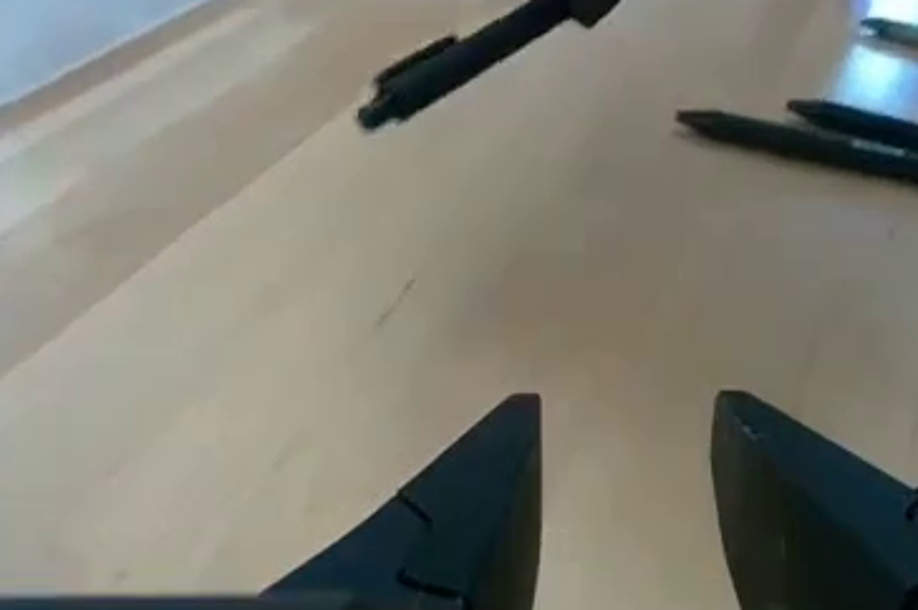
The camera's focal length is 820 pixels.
In the pointing direction, the distance still to close between the jaws and the dark pencil seen at x=846, y=152 is 21.2 centimeters.
The left/right displacement of the dark pencil seen at x=846, y=152 relative to the tool tip is 10.2 centimeters right.
In the gripper frame, the vertical correction needed to align with the dark pencil seen at x=846, y=152 is 0.2 centimeters up.
